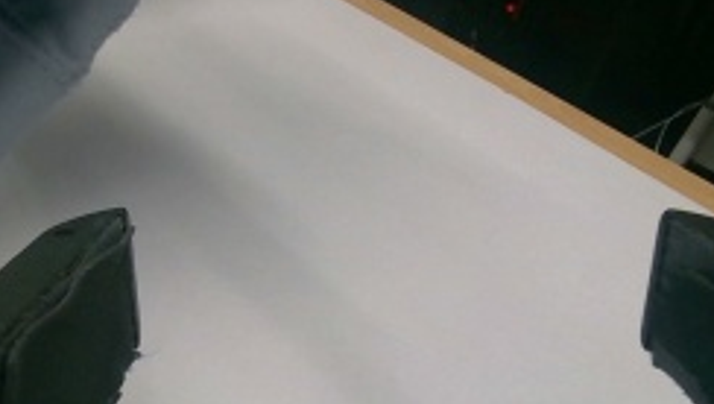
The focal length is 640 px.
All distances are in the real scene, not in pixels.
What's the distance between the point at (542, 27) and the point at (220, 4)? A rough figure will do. The straight-line distance between the point at (542, 27) and the point at (220, 4) is 164 cm.
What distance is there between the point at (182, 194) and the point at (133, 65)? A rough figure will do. The Euclidean distance from the point at (182, 194) to the point at (133, 65) measures 11 cm.
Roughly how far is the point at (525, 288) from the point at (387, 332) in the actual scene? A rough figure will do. distance from the point at (525, 288) to the point at (387, 332) is roughly 8 cm
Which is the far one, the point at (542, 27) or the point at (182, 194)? Given the point at (542, 27) and the point at (182, 194), the farther one from the lens is the point at (542, 27).
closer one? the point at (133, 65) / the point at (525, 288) In the comparison between the point at (133, 65) and the point at (525, 288), the closer to the camera is the point at (525, 288).
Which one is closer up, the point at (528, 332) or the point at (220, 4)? Between the point at (528, 332) and the point at (220, 4), the one closer to the camera is the point at (528, 332).
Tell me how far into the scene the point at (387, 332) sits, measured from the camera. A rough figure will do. The camera is separated from the point at (387, 332) by 23 cm.
